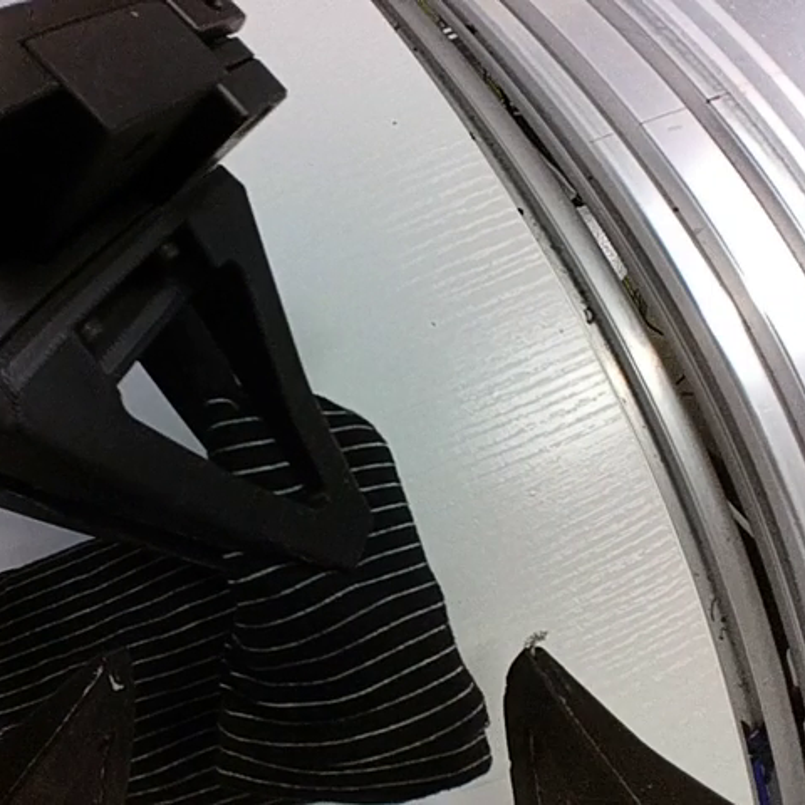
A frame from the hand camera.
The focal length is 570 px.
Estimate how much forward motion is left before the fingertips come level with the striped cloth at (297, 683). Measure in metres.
0.009m.
